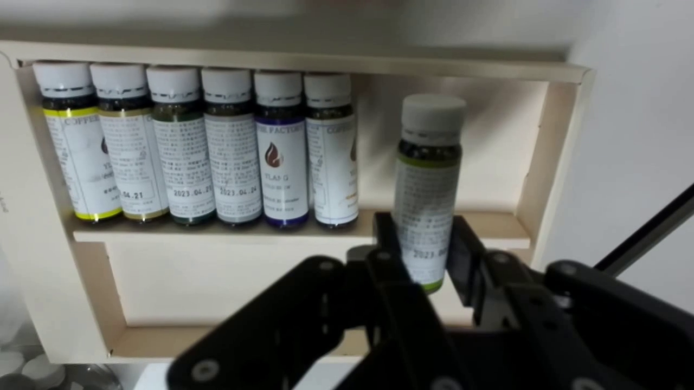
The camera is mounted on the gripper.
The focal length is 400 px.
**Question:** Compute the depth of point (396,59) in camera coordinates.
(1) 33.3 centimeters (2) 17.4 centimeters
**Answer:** (2)

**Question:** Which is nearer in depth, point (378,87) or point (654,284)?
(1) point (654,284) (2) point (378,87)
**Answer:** (2)

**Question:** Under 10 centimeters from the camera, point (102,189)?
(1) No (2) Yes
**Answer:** (1)

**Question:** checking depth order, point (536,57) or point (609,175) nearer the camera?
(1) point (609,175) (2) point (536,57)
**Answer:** (2)

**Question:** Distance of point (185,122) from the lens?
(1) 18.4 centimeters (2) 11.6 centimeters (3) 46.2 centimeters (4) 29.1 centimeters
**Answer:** (1)

